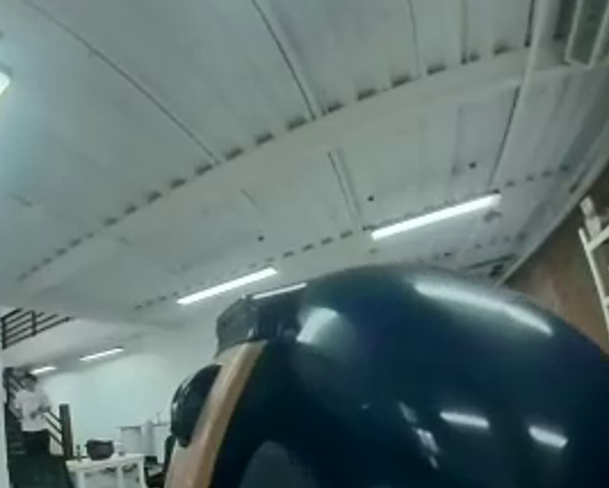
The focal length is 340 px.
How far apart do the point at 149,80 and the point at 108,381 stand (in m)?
4.428

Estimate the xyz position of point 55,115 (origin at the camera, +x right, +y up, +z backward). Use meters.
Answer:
(-1.268, 0.815, -1.608)

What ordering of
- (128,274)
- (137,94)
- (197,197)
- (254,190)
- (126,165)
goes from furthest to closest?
(128,274), (254,190), (197,197), (126,165), (137,94)

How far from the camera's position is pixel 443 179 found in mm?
3610

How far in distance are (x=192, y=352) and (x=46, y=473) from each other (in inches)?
115.28

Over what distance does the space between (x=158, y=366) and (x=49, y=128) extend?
147.41 inches

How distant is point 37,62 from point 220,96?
3.275 feet

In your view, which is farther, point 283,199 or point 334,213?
point 334,213

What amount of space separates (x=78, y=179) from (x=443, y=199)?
3.541 meters

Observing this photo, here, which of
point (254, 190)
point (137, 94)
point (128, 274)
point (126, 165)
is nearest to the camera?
point (137, 94)

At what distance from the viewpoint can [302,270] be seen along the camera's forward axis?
4.978 metres

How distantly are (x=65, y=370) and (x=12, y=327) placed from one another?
1.175m

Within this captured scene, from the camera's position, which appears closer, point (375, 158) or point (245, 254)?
point (375, 158)

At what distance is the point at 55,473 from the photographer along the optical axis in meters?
1.609

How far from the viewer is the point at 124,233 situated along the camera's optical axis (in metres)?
2.637

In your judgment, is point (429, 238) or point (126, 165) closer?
point (126, 165)

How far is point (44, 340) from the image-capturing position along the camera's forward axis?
4001 mm

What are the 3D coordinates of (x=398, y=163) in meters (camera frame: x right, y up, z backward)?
(0.796, 0.686, -3.188)

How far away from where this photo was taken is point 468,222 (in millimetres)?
4714

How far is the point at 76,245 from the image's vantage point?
8.958 feet

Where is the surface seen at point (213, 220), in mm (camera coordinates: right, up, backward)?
(-815, 242, -3200)

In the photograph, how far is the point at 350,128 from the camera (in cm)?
240.1

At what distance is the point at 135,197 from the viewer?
250.8 centimetres
